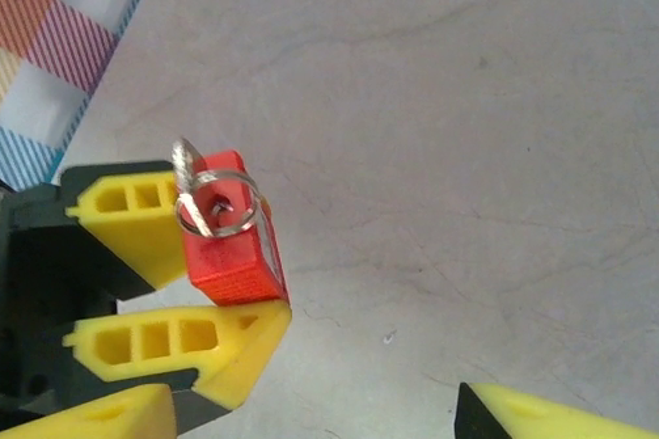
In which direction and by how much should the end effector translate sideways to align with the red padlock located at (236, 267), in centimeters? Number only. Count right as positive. -2.0
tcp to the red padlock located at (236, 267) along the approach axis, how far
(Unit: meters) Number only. 0.048
